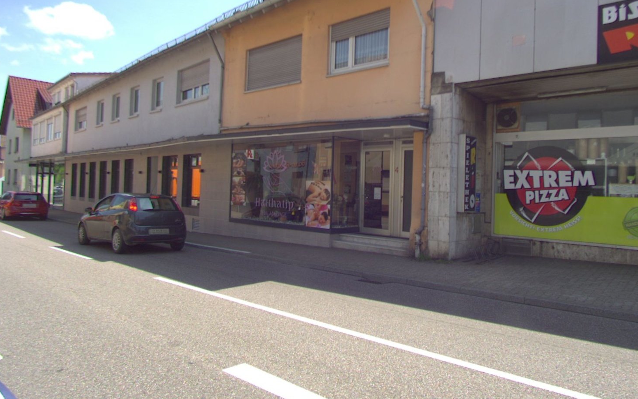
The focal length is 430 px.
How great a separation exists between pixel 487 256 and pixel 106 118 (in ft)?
68.6

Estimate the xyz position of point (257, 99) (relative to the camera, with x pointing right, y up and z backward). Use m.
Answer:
(-1.85, 2.94, -13.16)

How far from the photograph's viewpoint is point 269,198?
1405cm

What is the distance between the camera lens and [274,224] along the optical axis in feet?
41.1

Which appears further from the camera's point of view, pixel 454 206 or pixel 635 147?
pixel 635 147

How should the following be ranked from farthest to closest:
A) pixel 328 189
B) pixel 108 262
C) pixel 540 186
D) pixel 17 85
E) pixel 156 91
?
pixel 17 85 → pixel 156 91 → pixel 328 189 → pixel 108 262 → pixel 540 186

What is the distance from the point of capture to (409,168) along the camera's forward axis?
35.5 feet

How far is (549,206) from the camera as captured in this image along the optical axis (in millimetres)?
8817

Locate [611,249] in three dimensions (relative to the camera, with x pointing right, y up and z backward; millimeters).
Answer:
(5622, -939, -8084)

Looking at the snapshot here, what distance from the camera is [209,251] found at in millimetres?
11960

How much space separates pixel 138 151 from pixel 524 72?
44.7 feet

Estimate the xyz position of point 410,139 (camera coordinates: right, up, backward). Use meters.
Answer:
(2.28, 1.46, -10.61)

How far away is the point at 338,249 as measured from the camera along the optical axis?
10.9 metres

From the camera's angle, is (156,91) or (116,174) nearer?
(156,91)

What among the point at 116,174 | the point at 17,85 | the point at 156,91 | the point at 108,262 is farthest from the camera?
the point at 17,85

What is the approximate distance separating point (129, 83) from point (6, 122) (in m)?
34.0

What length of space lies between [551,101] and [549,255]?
3242 millimetres

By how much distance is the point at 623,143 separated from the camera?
31.4 feet

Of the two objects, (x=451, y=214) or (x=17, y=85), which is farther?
(x=17, y=85)

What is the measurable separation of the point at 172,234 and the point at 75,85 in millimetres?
25472

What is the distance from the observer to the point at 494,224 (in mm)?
9580

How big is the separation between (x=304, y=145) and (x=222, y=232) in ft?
12.4

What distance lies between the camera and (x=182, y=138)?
647 inches
